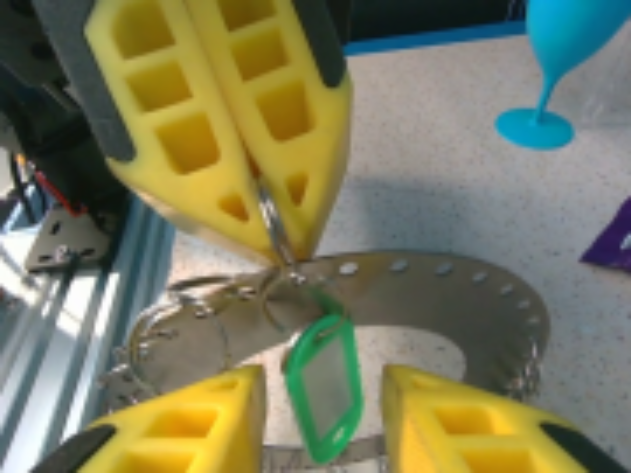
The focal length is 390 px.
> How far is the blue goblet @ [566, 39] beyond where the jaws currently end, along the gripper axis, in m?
0.283 m
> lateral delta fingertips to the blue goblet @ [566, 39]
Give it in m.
0.200 m to the right
